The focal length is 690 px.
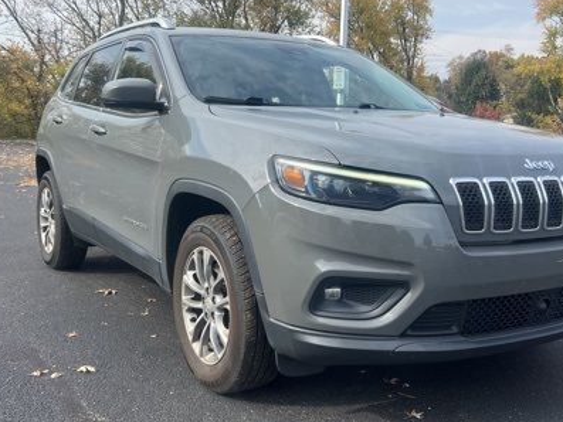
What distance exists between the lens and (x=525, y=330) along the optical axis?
288 cm

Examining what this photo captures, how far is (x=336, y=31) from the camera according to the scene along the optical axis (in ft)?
121

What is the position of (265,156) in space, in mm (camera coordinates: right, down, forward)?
(-64, -228, 2880)

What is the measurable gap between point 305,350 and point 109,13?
3037cm

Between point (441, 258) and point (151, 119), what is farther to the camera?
point (151, 119)

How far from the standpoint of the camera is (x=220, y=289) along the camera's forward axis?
325 centimetres

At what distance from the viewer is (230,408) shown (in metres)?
3.15

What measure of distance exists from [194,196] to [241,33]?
152 cm

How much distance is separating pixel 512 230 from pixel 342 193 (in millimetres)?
734

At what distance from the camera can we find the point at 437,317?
8.89 feet

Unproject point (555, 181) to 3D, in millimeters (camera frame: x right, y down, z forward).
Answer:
(1199, -128, 2940)

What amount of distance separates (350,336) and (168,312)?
2.22 m

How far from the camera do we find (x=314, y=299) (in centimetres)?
270

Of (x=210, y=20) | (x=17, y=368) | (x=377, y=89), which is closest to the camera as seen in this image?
(x=17, y=368)

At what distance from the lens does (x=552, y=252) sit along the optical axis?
2862 mm

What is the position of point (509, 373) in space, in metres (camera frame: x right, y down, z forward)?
(1.22, 0.87, 3.58)

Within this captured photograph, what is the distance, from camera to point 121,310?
4672 mm

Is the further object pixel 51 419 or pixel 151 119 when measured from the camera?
pixel 151 119

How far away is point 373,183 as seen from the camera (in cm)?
267

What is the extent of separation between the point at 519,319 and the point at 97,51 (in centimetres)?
381

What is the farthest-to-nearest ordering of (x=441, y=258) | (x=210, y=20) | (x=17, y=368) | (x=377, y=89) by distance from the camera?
(x=210, y=20)
(x=377, y=89)
(x=17, y=368)
(x=441, y=258)

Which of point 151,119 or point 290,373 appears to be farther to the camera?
point 151,119

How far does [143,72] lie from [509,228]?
2430 mm
